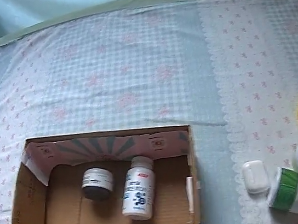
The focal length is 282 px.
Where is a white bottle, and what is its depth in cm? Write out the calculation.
Pixel: (138, 188)
Edges: (124, 187), (154, 189)
Size in the image = sqrt((154 - 124)**2 + (189 - 187)**2) = 30 px
True size ~ 5.1 cm
Depth = focal length * true size / size in the image = 282 * 5.1 / 30 = 47.9 cm
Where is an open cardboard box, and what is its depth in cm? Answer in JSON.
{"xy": [68, 201], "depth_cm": 50.8}
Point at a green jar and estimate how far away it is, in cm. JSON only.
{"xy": [289, 190], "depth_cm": 41.2}
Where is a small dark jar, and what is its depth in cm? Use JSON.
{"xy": [97, 183], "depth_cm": 47.1}
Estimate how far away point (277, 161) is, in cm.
50.1
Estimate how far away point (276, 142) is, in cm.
51.6
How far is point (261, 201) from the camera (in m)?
0.473
